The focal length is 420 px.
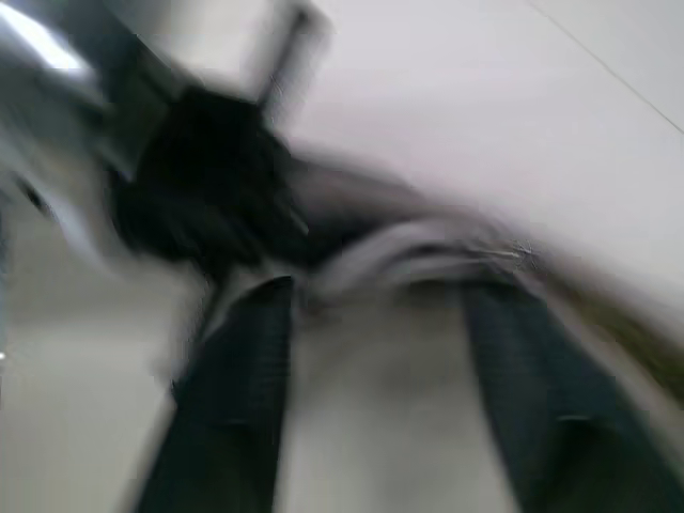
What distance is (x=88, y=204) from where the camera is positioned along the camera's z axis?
0.11 meters

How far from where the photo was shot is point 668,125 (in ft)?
0.91

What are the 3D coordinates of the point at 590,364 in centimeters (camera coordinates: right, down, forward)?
(3.9, 1.7, 6.5)

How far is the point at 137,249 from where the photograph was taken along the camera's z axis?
0.380ft

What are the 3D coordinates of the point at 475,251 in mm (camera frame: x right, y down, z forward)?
(29, -1, 87)

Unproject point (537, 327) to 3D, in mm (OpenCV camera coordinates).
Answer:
(34, 12, 71)

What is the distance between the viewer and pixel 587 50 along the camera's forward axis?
322 millimetres

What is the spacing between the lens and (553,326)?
72 mm

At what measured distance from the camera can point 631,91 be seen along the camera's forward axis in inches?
11.66

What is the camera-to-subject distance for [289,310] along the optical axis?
87 mm

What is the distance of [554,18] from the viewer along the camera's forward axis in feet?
1.13

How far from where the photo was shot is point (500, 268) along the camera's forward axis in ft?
0.29
